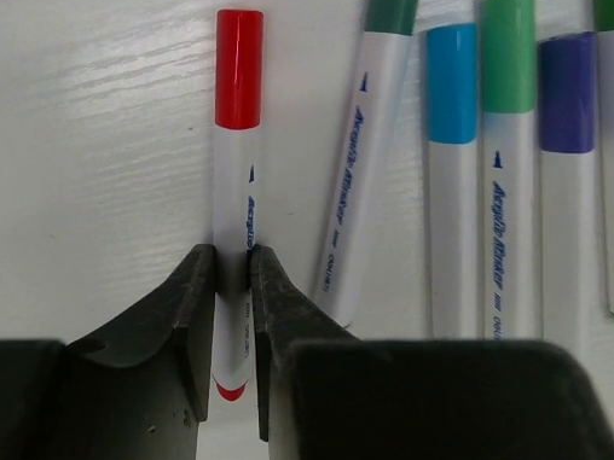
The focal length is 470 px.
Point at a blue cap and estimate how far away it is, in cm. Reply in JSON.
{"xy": [567, 57], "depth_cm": 12.0}
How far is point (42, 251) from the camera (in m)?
0.155
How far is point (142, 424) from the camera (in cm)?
5.6
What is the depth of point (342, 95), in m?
0.133
